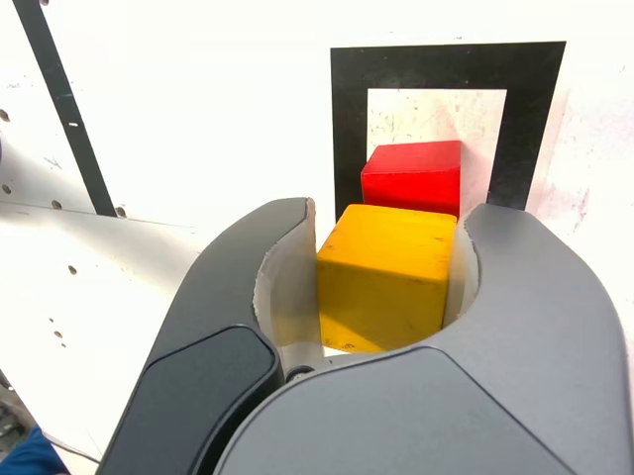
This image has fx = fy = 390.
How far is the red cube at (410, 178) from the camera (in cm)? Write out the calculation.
Real span ≈ 4.0 cm
Endpoints: (361, 178), (460, 178)
Span in pixels = 460 - 361 = 99 px
Depth = focal length · real span / span in pixels = 390 · 4.0 / 99 = 15.8 cm
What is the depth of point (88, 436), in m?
0.536
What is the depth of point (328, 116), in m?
0.198
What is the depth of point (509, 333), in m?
0.064
